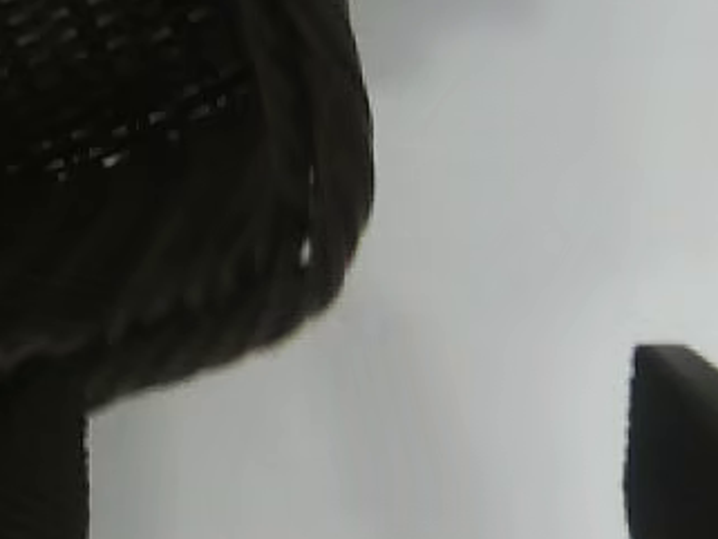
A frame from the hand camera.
Distance, the spot at 385,103 to the spot at 180,441, in millimeters?
Answer:
115 mm.
The spot at 61,162 from the spot at 696,519, distance, in millimeters?
Answer:
252 mm.
The spot at 459,112 to the spot at 417,432, how far, in millimeters?
Answer:
89 mm.
Tell me the distance from the viewpoint to the spot at 652,139. Answer in millimeters.
Answer:
303 mm.
Compare the spot at 61,162 with the spot at 696,519: which one is closer to the camera?
Answer:
The spot at 696,519.
What distance separates the spot at 417,432 from the camera, in millimeters?
Answer:
325 mm.
